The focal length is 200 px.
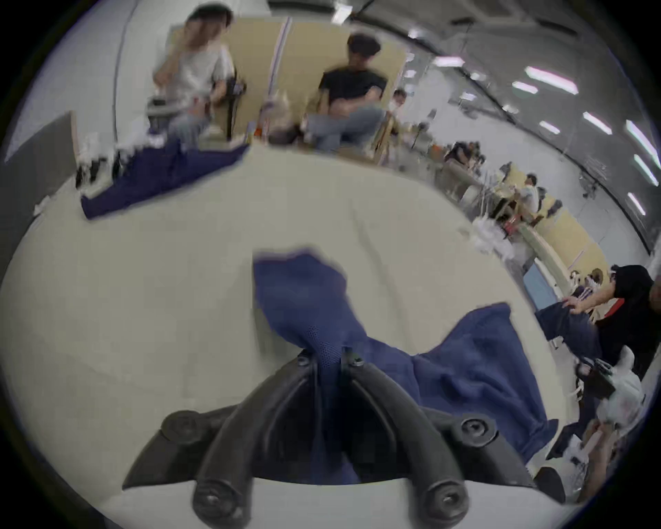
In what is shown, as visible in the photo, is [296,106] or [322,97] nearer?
[322,97]

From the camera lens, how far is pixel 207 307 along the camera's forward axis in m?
0.213

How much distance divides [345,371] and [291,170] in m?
0.598

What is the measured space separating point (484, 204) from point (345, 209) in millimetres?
3350

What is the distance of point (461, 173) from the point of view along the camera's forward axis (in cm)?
295.6

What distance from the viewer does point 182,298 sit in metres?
0.209

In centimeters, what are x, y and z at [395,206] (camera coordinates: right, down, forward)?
(19.2, -17.4, 54.5)

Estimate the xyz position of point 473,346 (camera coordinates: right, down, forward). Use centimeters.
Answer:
(20.1, 11.5, 21.2)

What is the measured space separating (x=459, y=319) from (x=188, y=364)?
41.4 centimetres

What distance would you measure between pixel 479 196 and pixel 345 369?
3849 mm

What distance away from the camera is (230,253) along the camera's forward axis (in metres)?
0.280

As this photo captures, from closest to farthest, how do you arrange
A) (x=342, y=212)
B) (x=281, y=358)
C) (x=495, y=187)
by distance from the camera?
(x=281, y=358) < (x=342, y=212) < (x=495, y=187)

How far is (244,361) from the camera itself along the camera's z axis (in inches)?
7.23

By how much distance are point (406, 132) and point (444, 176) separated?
5.446 ft

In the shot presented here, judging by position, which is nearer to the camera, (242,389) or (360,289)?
(242,389)

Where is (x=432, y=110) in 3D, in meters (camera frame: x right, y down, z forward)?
(3.746, -5.698, 5.050)

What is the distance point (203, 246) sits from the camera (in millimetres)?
277

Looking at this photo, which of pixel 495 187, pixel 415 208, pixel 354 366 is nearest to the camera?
pixel 354 366

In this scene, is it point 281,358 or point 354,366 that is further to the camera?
point 281,358

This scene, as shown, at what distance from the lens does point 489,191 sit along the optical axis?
235.7 centimetres

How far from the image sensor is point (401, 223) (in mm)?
479

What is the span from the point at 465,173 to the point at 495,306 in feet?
12.661

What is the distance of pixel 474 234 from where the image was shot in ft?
2.000
